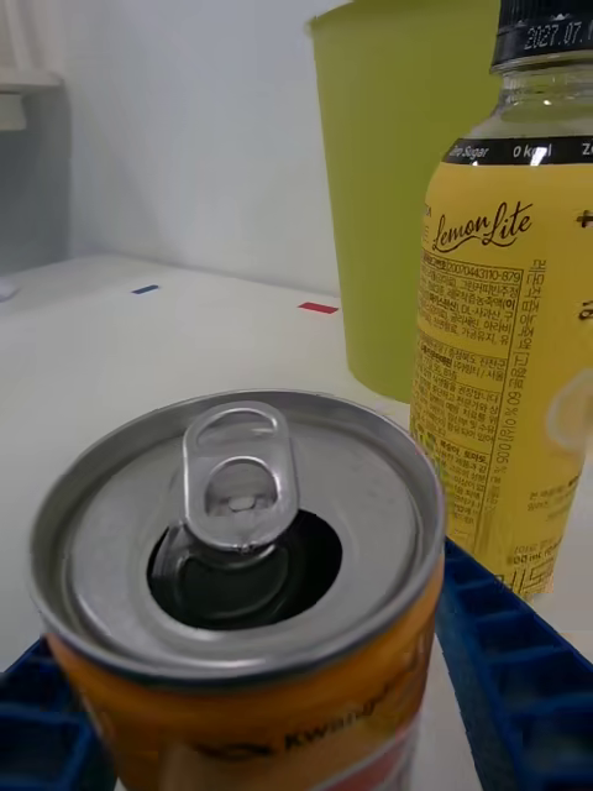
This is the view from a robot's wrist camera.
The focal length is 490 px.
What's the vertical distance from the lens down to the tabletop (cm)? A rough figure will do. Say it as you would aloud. eighteen centimetres
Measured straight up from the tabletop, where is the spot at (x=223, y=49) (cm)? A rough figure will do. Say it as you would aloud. twenty-five centimetres
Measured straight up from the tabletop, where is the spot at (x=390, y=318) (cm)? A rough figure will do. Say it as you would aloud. six centimetres
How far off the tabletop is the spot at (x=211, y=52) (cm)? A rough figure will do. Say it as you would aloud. twenty-five centimetres
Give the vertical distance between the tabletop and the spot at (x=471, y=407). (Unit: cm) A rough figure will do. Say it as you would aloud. nine centimetres
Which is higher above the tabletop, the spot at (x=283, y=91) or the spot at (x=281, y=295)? the spot at (x=283, y=91)
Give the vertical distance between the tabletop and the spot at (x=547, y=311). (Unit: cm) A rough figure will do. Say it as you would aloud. thirteen centimetres
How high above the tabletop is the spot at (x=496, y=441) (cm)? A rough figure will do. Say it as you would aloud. eight centimetres
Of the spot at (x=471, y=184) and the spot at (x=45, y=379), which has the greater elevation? the spot at (x=471, y=184)
